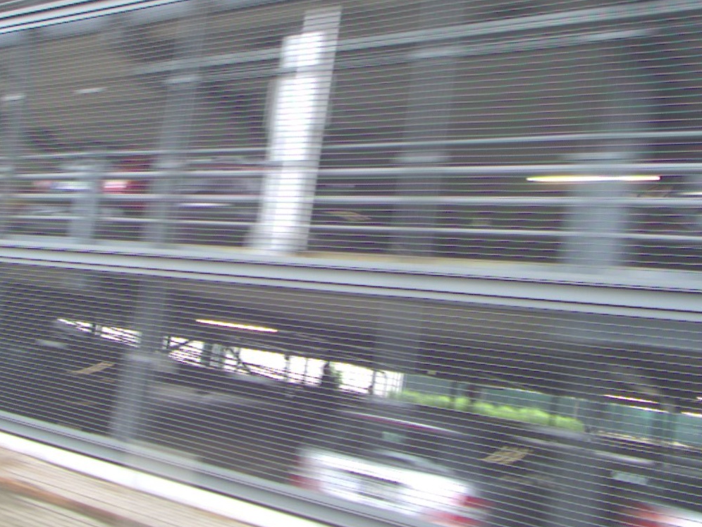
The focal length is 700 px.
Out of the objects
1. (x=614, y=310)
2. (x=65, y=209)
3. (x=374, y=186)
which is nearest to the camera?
(x=614, y=310)

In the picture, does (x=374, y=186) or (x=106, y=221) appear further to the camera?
(x=106, y=221)

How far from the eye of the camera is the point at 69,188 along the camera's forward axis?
28.2 feet

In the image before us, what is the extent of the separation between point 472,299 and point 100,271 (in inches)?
147

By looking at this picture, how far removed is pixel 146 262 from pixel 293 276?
64.2 inches

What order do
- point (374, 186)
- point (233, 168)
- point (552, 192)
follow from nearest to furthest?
point (552, 192), point (374, 186), point (233, 168)

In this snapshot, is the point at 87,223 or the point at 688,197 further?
the point at 87,223

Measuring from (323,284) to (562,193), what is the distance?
1.86 metres

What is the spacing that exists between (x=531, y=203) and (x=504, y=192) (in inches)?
12.8

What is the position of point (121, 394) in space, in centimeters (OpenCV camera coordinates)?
(-218, 118, 632)

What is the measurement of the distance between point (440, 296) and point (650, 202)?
158cm

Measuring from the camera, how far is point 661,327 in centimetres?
502

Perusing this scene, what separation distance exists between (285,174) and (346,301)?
120 centimetres

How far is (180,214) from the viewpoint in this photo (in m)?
6.50

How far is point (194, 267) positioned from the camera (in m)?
6.22

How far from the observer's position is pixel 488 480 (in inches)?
235

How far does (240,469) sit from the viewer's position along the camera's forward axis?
33.7 feet

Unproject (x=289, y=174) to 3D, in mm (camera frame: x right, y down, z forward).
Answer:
(-549, -730, 6090)

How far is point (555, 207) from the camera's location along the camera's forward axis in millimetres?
5233

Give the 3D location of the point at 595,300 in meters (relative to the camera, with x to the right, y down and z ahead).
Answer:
(1.58, 0.25, 4.81)

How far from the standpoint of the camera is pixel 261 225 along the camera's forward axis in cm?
636

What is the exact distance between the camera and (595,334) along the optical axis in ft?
15.8

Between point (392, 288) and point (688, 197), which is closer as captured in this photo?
point (688, 197)
